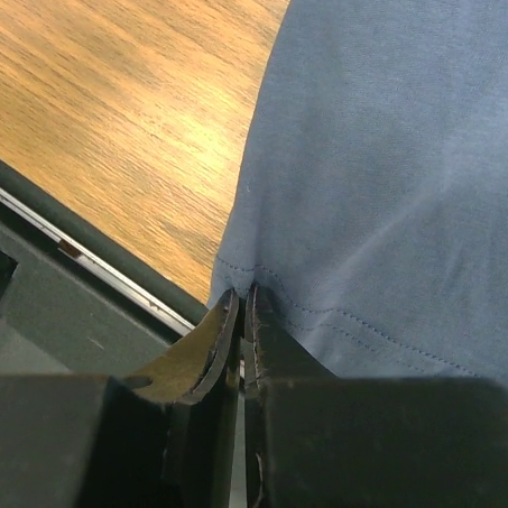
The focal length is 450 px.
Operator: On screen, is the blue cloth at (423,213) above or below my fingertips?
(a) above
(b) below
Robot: (a) above
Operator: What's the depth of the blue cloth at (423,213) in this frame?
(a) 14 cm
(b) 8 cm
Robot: (a) 14 cm
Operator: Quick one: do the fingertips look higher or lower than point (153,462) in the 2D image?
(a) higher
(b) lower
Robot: (a) higher
